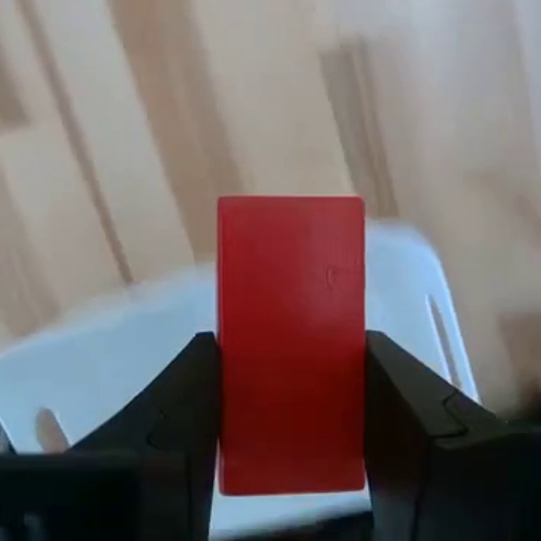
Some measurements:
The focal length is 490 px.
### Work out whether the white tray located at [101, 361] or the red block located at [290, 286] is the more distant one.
white tray

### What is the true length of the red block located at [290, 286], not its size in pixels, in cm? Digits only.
5.9

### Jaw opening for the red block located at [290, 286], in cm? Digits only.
2.9

